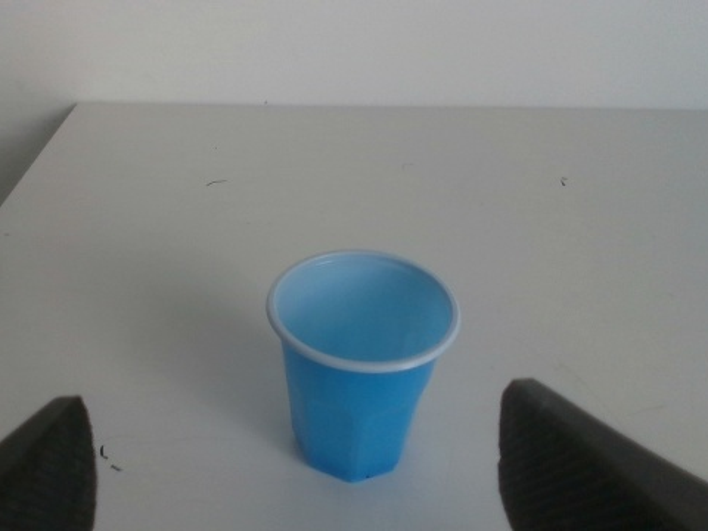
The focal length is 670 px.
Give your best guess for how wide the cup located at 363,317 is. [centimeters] Something like 6.6 cm.
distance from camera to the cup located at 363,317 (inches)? That's 12.0 in.
